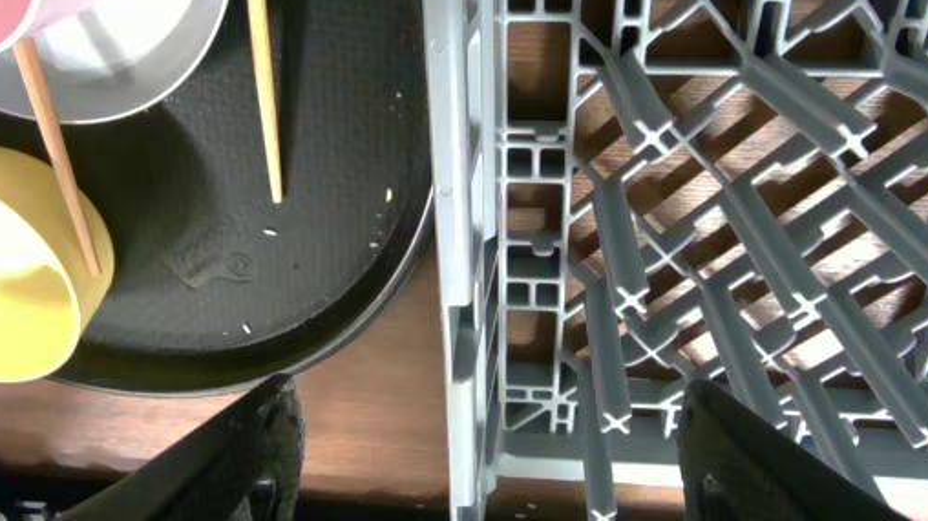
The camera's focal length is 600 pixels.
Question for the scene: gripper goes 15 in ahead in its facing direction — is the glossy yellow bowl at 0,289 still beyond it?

No

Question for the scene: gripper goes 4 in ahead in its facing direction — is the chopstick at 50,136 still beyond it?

Yes

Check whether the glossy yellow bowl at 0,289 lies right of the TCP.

No

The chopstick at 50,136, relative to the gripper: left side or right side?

Left

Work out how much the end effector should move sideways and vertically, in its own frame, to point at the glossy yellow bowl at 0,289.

10.2 in left / 4.3 in down

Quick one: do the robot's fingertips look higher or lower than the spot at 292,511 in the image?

Higher

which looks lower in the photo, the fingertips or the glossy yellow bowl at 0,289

The fingertips

